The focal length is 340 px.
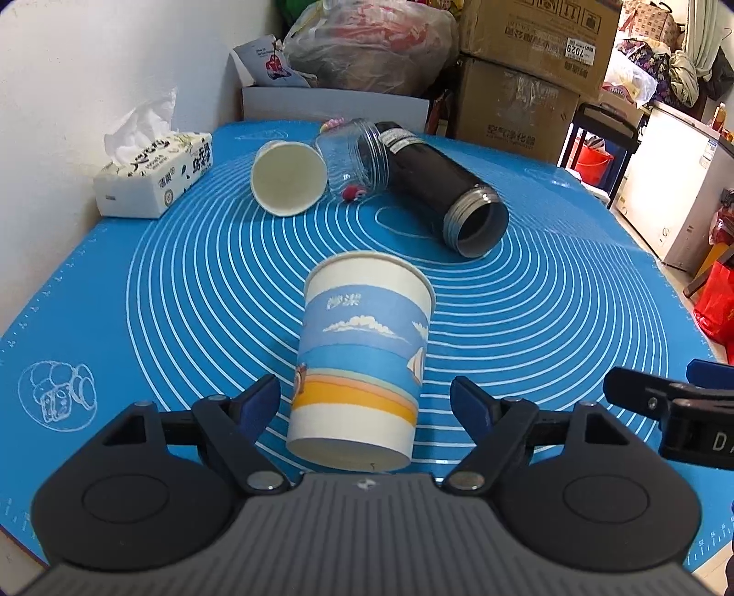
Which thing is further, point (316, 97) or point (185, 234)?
point (316, 97)

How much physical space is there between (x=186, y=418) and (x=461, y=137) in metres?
0.700

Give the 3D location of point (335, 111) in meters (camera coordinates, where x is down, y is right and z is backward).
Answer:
(-0.345, -0.059, -0.557)

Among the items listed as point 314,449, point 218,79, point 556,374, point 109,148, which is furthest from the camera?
point 218,79

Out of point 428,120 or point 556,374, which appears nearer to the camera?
point 556,374

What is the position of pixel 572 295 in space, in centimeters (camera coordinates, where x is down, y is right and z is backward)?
(-0.5, 18.2, -26.8)

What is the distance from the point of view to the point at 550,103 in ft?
1.757

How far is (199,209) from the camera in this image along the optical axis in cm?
30.5

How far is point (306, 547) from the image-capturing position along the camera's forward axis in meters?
0.043

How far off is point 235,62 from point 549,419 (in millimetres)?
729

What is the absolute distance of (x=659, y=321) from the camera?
25.7cm

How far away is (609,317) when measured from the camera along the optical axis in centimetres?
25.1

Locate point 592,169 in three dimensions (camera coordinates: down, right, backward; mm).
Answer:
(-880, 1503, -1813)

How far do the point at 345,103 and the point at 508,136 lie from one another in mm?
333

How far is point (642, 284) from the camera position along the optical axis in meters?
0.303

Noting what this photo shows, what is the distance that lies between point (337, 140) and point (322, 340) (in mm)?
246

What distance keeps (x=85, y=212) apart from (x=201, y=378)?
269mm

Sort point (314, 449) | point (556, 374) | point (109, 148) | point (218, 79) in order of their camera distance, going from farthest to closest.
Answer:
1. point (218, 79)
2. point (109, 148)
3. point (556, 374)
4. point (314, 449)

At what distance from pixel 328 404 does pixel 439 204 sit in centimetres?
20.0

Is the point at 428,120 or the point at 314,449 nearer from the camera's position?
the point at 314,449

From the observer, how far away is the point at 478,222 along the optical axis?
270mm

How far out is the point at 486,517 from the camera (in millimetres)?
49

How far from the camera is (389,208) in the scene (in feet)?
1.087
